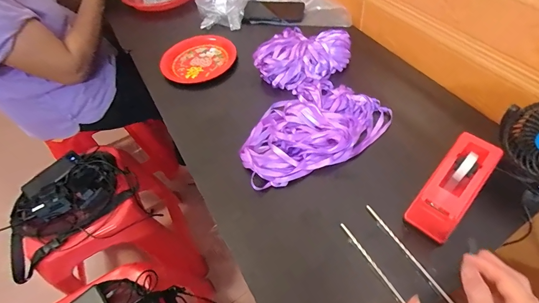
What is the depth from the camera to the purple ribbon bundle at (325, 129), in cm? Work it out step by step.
Edges: (244, 167), (388, 108)
Real span parallel to the image plane ~ 27.4 cm
Span in the image = sqrt((388 - 244)**2 + (167 - 108)**2) = 156 px
Focal length ~ 310 px
Depth = focal length * real span / span in the image = 310 * 27.4 / 156 = 54.4 cm
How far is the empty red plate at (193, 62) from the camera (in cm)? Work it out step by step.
Edges: (160, 71), (235, 46)
Real span parallel to the image plane ~ 18.5 cm
Span in the image = sqrt((235 - 160)**2 + (71 - 46)**2) = 79 px
Depth = focal length * real span / span in the image = 310 * 18.5 / 79 = 72.6 cm
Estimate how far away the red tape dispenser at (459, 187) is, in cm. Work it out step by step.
Edges: (484, 139), (421, 232)
Real span parallel to the image plane ~ 15.6 cm
Span in the image = sqrt((484 - 421)**2 + (232 - 139)**2) = 112 px
Depth = focal length * real span / span in the image = 310 * 15.6 / 112 = 43.2 cm
